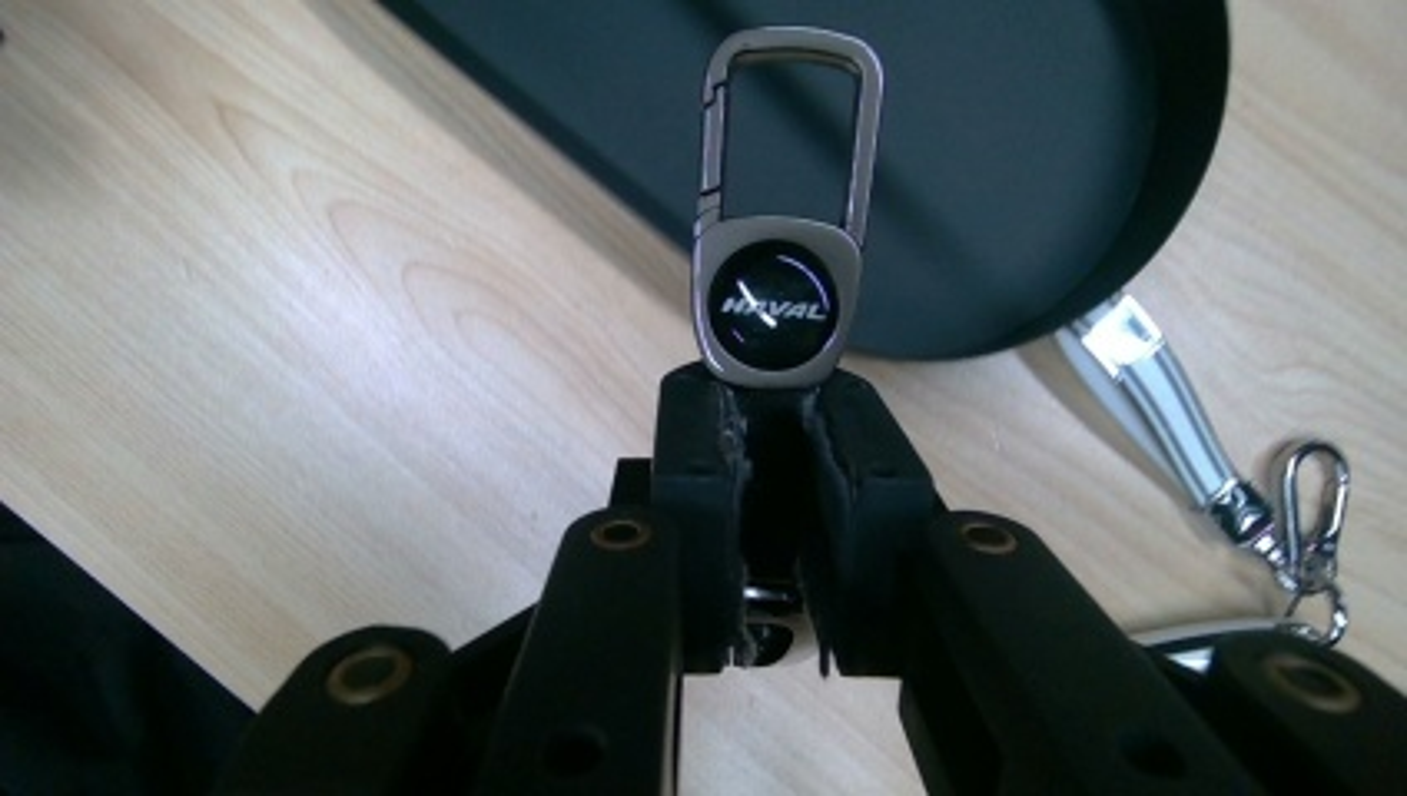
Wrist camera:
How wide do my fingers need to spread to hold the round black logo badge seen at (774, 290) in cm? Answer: About 1.6 centimetres, judging by the image.
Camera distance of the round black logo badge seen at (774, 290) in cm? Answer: 9.0 centimetres.
